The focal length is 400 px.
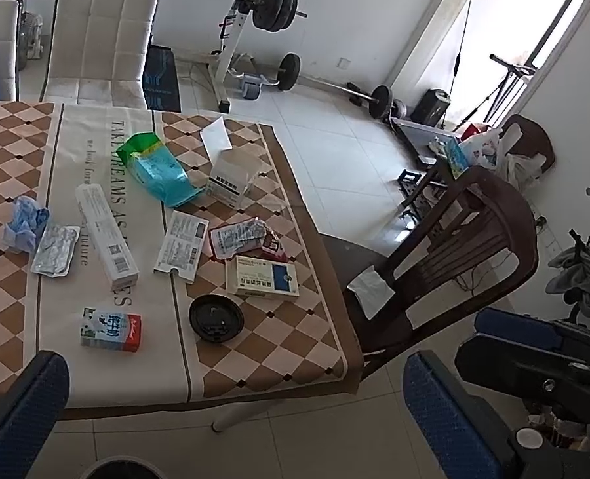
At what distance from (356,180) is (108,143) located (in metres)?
1.882

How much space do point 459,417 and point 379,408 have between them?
157.7cm

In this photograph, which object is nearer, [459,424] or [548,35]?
[459,424]

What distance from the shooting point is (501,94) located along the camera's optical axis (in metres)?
3.410

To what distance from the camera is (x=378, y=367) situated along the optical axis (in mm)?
1446

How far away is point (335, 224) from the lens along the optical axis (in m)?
2.124

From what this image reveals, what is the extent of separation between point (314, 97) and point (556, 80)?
1810 millimetres

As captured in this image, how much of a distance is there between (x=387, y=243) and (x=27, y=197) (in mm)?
1912

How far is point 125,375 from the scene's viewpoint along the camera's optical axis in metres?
0.519

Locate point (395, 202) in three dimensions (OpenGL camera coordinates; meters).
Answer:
(0.647, 0.231, -2.522)

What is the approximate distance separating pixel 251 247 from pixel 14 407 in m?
0.684

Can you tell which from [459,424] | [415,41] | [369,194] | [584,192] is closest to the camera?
[459,424]

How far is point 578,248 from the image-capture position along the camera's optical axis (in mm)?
1655

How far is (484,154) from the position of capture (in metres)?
2.005

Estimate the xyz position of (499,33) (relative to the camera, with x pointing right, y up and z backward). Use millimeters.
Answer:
(1976, 1876, -3054)

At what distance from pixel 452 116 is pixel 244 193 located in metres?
3.498

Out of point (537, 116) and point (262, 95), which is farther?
point (262, 95)

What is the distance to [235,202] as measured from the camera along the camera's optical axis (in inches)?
31.97

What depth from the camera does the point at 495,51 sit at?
321.0cm

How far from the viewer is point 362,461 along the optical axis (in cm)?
132.4

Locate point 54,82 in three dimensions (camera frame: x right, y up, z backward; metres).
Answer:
(-0.912, 0.615, -1.270)

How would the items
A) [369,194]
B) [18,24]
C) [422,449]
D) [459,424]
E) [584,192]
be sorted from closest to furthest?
1. [459,424]
2. [18,24]
3. [422,449]
4. [584,192]
5. [369,194]

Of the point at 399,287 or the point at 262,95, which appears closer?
the point at 399,287
